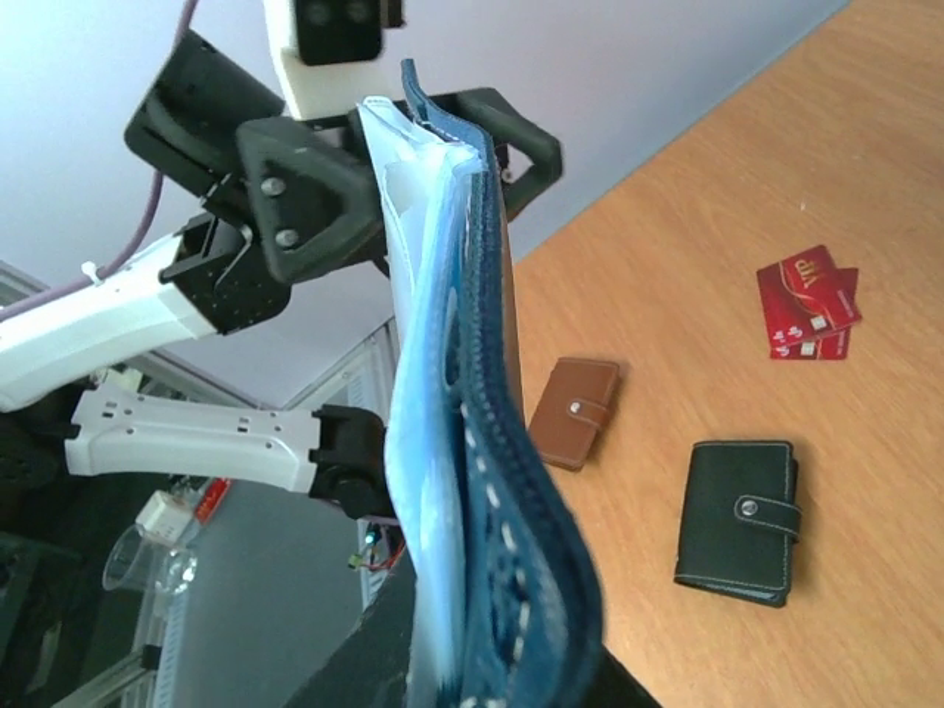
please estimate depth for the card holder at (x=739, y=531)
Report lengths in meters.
0.393 m.
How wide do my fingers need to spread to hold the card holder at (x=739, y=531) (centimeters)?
7.6 cm.
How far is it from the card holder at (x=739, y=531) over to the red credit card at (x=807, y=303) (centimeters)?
19.9 cm.
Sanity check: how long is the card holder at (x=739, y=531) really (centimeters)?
10.8 cm.
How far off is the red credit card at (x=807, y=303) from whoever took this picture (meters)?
0.467 m.
